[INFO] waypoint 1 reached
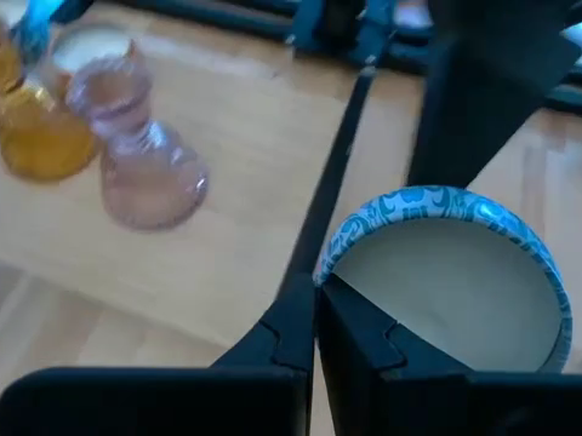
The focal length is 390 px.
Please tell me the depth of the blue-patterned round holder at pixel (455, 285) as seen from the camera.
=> 0.113 m
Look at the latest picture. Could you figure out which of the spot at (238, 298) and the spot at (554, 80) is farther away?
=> The spot at (238, 298)
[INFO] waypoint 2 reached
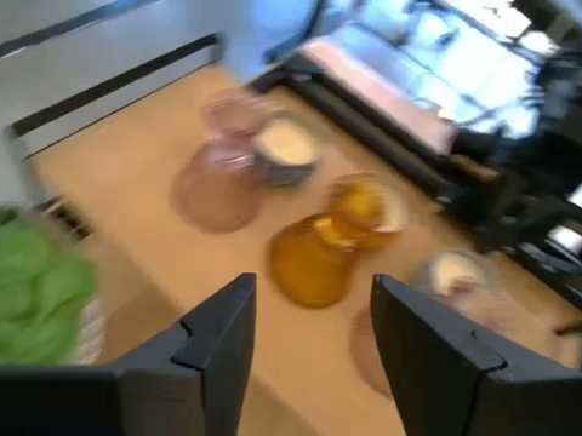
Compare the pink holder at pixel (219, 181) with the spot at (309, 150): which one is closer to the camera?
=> The pink holder at pixel (219, 181)
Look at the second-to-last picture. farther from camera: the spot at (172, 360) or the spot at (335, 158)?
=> The spot at (172, 360)
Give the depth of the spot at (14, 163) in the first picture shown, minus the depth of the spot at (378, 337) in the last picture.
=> 0.158 m
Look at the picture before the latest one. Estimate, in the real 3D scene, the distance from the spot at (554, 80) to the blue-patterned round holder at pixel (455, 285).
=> 0.076 m
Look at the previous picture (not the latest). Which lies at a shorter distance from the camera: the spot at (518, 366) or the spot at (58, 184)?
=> The spot at (518, 366)
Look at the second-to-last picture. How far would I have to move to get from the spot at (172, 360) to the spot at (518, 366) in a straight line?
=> 0.313 m
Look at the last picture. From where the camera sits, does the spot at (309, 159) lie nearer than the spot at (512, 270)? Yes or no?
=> Yes
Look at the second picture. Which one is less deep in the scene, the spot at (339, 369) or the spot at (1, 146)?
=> The spot at (339, 369)
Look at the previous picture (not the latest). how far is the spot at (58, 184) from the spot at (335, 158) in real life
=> 0.194 m
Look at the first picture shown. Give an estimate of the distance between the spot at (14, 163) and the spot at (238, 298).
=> 0.178 m
